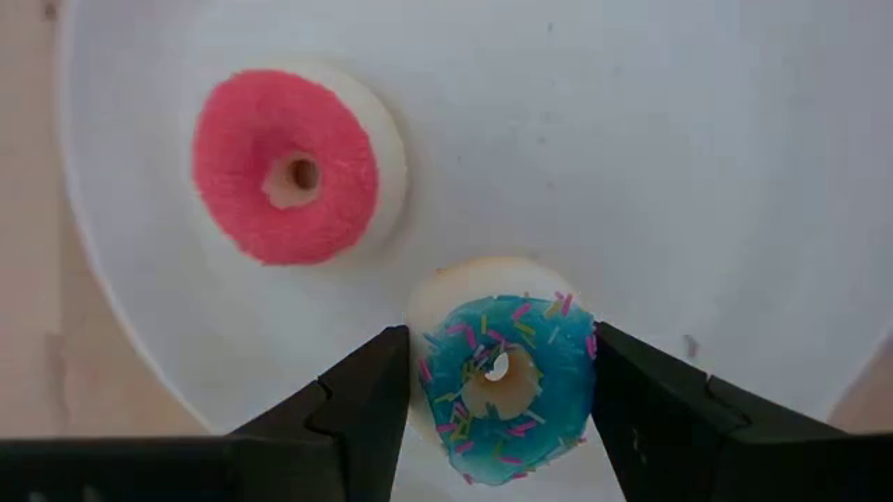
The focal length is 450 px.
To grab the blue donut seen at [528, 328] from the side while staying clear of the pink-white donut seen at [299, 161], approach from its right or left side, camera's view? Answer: right
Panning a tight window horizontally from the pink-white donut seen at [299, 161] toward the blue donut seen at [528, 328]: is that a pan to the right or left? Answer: right
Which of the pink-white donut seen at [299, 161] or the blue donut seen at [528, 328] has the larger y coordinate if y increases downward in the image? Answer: the blue donut
